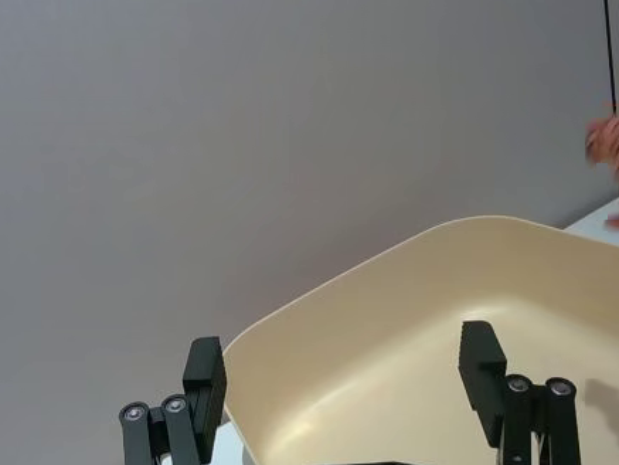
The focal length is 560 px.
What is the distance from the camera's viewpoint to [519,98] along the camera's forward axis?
47.3cm

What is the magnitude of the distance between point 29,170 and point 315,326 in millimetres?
207

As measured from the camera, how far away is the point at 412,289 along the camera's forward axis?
42.7 cm

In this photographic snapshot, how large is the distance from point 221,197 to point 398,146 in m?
0.145

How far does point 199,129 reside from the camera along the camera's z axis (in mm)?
353

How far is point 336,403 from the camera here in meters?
0.394

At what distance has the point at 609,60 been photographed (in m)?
0.512

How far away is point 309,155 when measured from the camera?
394 millimetres

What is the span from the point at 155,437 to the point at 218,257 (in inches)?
9.14

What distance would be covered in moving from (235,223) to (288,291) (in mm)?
69

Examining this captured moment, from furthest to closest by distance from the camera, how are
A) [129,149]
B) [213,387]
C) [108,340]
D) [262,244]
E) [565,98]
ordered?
[565,98] > [262,244] > [108,340] > [129,149] > [213,387]

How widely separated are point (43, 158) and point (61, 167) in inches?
0.43

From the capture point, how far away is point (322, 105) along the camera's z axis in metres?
0.389

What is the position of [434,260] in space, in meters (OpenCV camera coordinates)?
(0.096, 0.021, 0.429)

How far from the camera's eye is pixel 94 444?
0.372 meters

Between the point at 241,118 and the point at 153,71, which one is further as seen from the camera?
the point at 241,118

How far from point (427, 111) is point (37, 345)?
31.7 centimetres

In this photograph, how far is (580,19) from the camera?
0.482 m

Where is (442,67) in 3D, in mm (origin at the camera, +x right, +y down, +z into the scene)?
(102, -127, 428)

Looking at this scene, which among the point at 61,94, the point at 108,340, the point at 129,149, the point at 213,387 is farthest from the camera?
the point at 108,340

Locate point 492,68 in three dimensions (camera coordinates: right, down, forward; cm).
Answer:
(14.8, -13.3, 45.1)

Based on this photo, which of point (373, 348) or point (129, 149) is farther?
point (373, 348)

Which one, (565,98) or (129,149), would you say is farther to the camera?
(565,98)
